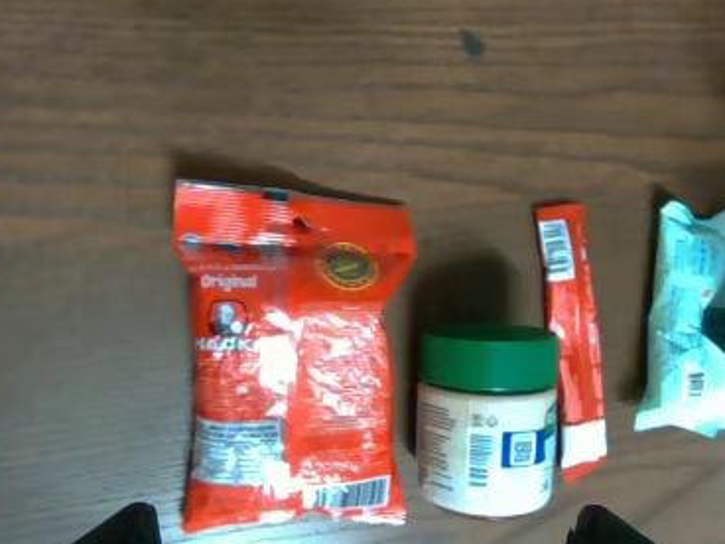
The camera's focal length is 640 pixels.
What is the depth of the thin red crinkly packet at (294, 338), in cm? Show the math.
Real size ≈ 15.5 cm
Opposite edges: (294, 192), (294, 517)
Size in pixels = 517 − 192 = 325 px
Distance from the camera = focal length × real size ÷ size in pixels = 640 × 15.5 ÷ 325 = 30.5 cm
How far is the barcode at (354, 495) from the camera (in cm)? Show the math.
Real size ≈ 4.0 cm
Opposite edges: (309, 502), (389, 490)
Size in pixels = √((389 − 309)² + (502 − 490)²) = 81 px
Distance from the camera = focal length × real size ÷ size in pixels = 640 × 4.0 ÷ 81 = 31.6 cm
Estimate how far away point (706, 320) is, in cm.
36.0
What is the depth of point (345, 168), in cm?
32.1
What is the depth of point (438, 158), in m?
0.33
